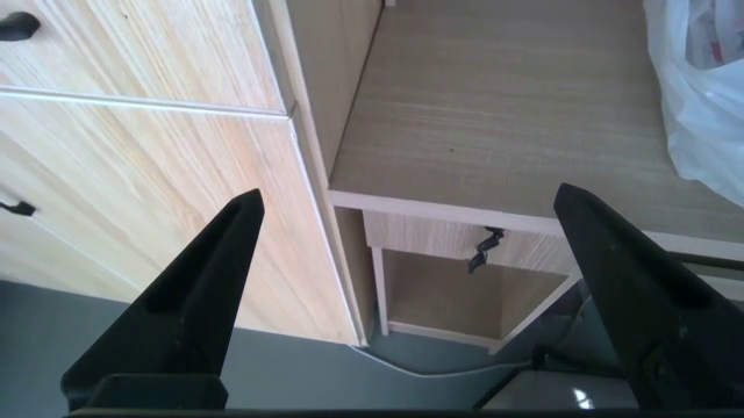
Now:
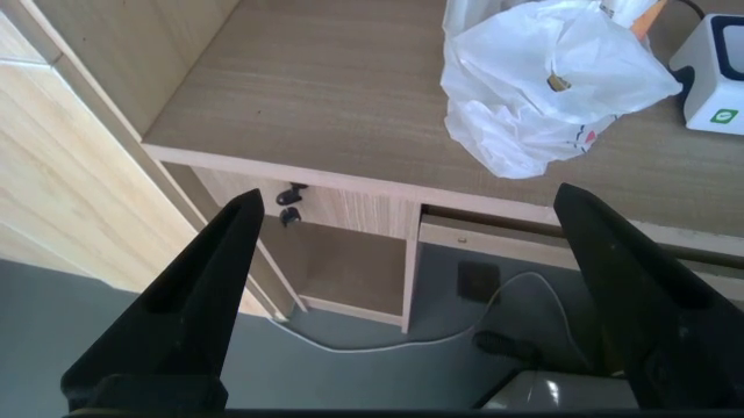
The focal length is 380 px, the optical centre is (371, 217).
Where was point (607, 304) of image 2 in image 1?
on the gripper
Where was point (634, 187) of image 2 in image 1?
out of view
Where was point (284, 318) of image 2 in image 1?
[365, 344]
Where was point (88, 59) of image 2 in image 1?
[314, 105]
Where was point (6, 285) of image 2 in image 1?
[59, 317]
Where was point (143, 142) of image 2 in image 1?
[330, 188]
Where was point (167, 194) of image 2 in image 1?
[329, 239]
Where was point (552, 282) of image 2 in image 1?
hidden
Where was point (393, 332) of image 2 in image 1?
[481, 354]
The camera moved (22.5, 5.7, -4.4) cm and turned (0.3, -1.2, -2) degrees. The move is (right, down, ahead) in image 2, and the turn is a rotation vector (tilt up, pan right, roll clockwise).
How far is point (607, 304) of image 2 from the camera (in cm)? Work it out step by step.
Match in image 1: it moves with the camera, so can't triangulate
Depth ≈ 10.0 cm
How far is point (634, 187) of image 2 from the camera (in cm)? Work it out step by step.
Match in image 1: out of view, so can't triangulate
Depth ≈ 37.4 cm
